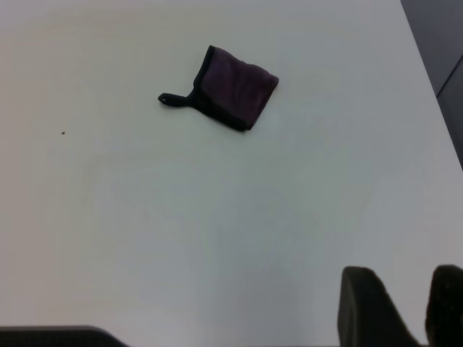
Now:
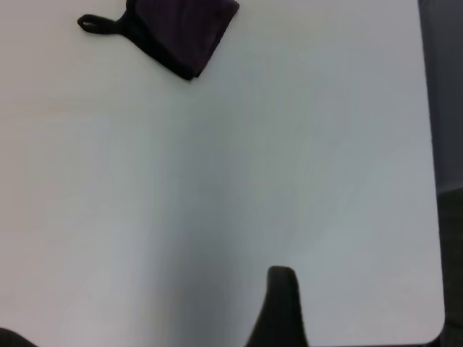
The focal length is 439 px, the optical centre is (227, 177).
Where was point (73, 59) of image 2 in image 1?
[154, 124]
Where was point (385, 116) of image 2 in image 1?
[418, 149]
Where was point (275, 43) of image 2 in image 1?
[312, 103]
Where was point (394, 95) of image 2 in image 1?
[423, 133]
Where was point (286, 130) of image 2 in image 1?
[330, 163]
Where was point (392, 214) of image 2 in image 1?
[443, 226]
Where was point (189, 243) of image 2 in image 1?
[255, 255]
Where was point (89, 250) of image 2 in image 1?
[168, 261]
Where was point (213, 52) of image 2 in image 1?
[262, 112]
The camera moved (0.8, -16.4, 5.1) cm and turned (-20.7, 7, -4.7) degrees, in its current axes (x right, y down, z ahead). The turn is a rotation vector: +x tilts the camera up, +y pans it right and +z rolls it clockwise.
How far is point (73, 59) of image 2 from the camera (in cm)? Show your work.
Match in image 1: (154, 124)
Lens distortion: small
Corrected for the turn = (154, 124) rotated by (20.7, -7, 4.7) degrees = (97, -67)
Parallax in y = -67 - 59 = -126 px
Pixels from centre = -67 - 177 = -244 px
Depth = (focal length * move down - pixels from centre * move ahead) / parallax = (439 * (-16.4) - (-244) * 5.1) / (-126) = (-7199.6 - (-1244.4)) / (-126) = -5955.2 / (-126) = 47.3 cm
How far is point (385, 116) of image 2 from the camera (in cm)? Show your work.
Match in image 1: (418, 149)
Lens distortion: small
Corrected for the turn = (418, 149) rotated by (20.7, -7, 4.7) degrees = (378, -1)
Parallax in y = -1 - 116 = -117 px
Pixels from centre = -1 - 177 = -178 px
Depth = (focal length * move down - pixels from centre * move ahead) / parallax = (439 * (-16.4) - (-178) * 5.1) / (-117) = (-7199.6 - (-907.8)) / (-117) = -6291.8 / (-117) = 53.8 cm
